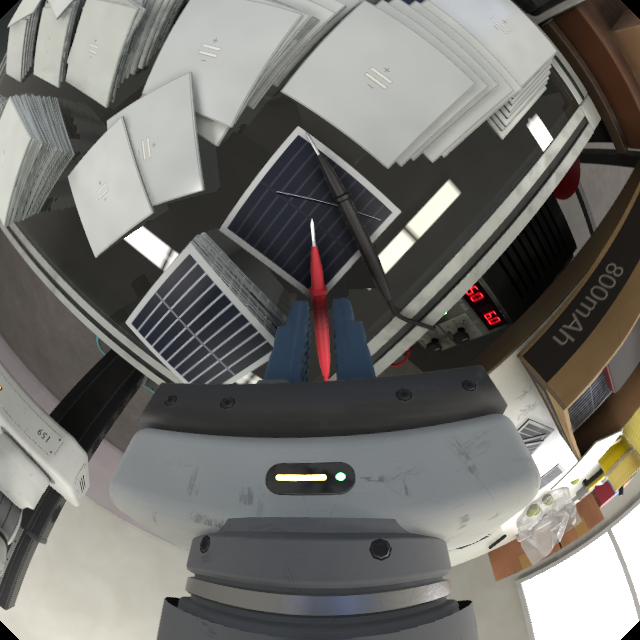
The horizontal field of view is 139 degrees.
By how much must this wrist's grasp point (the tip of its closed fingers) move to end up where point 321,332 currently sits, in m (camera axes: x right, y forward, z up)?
(0.000, 0.009, -0.012)

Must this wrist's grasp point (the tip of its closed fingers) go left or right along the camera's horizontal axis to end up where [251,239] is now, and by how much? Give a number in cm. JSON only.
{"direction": "left", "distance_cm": 4.3}

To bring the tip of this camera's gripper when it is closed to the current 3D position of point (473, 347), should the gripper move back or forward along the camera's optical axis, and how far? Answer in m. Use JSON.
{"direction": "forward", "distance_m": 0.221}

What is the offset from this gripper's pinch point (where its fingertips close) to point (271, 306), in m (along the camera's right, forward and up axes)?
(-0.032, 0.005, 0.005)

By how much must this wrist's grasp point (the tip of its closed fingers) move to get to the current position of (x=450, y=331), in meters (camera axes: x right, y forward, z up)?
(0.159, 0.133, -0.018)

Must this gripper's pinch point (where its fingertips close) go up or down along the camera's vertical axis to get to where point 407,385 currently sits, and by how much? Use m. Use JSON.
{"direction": "down", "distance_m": 0.023}

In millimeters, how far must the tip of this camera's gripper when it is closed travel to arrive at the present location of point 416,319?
71

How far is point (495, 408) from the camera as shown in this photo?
0.192 feet

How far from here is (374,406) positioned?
0.219 feet

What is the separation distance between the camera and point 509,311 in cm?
24.0

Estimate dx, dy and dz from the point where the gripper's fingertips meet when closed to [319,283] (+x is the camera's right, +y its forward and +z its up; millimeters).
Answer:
(-1, -7, 18)

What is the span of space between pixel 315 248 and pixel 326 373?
93 millimetres

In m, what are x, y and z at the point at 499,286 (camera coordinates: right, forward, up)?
(0.185, 0.228, 0.035)

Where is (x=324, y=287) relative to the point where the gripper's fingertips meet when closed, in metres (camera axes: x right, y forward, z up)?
(0.002, -0.003, 0.016)

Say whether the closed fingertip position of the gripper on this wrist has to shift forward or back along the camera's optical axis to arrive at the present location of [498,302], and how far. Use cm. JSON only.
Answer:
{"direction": "forward", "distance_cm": 7.3}

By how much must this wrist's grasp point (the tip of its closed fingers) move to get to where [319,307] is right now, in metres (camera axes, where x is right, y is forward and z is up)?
(-0.001, 0.000, 0.004)

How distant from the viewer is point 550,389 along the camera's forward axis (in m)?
0.120

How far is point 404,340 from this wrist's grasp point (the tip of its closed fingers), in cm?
6.7
